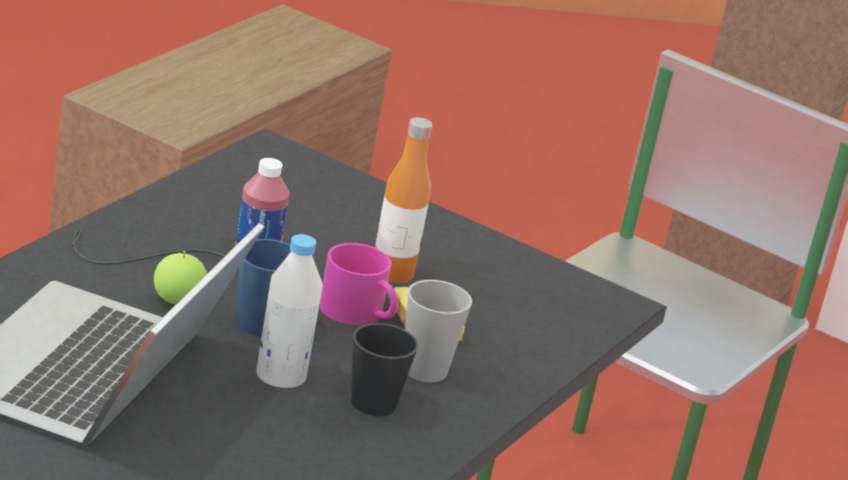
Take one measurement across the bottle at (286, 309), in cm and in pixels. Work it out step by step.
Actual size ≈ 6.1 cm
Endpoints: (267, 306), (316, 315)
Apparent size = √((316 - 267)² + (315 - 306)²) = 50 px
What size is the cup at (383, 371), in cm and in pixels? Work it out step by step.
Actual size ≈ 11.4 cm
Endpoints: (382, 415), (386, 324)
Apparent size = √((386 - 382)² + (415 - 324)²) = 91 px
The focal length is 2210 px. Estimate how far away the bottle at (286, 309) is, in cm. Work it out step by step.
Distance = focal length × actual size / apparent size = 2210 × 6.1 / 50 = 269.6 cm
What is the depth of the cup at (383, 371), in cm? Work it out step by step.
Distance = focal length × actual size / apparent size = 2210 × 11.4 / 91 = 276.9 cm
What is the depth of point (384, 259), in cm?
293.0
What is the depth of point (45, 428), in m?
2.559
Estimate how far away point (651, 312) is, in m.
3.077
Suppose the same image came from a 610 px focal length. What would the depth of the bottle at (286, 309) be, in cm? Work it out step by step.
Distance = focal length × actual size / apparent size = 610 × 6.1 / 50 = 74.4 cm
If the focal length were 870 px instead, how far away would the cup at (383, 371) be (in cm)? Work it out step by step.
Distance = focal length × actual size / apparent size = 870 × 11.4 / 91 = 109.0 cm
